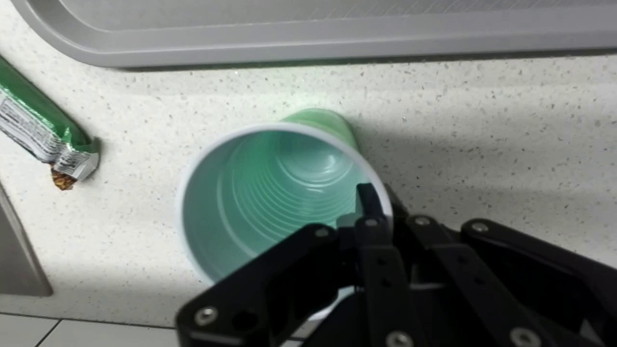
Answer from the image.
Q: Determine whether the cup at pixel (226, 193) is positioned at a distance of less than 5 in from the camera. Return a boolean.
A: false
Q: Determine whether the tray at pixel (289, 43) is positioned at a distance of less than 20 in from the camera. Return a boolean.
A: true
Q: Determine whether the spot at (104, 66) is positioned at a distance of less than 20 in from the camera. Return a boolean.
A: true
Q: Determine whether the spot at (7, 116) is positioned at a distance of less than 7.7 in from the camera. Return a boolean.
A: false
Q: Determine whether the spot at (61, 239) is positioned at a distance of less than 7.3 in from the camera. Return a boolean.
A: false
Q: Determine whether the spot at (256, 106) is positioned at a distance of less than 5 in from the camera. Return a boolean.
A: false
